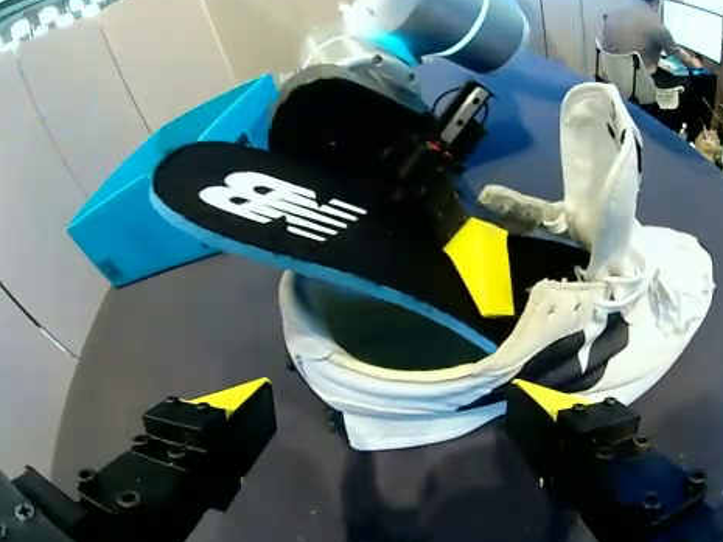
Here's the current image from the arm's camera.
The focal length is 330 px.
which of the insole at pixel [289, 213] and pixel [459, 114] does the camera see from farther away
Pixel [459, 114] is more distant.
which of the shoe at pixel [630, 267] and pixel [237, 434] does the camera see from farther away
The shoe at pixel [630, 267] is more distant.
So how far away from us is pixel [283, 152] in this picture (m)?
Maybe 0.165 meters.
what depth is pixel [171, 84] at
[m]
Pixel [171, 84] sits about 1.894 meters away.
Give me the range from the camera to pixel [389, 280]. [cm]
Approximately 10.5 centimeters.
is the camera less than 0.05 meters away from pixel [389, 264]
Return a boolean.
False
